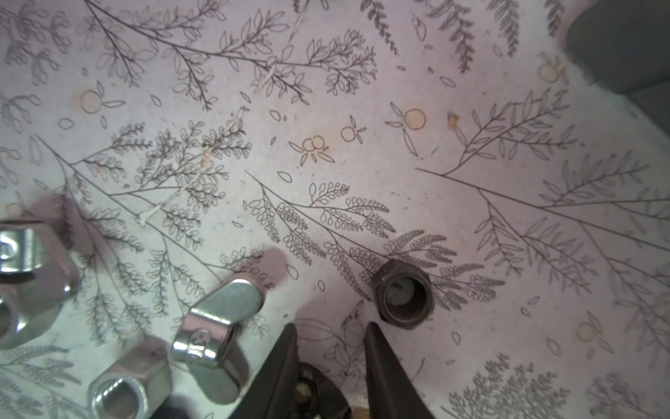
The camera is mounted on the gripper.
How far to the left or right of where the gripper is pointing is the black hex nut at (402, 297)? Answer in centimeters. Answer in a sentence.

That's 3.0 cm to the right.

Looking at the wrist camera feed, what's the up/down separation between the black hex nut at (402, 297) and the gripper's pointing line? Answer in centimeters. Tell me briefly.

A correction of 1.3 cm up.

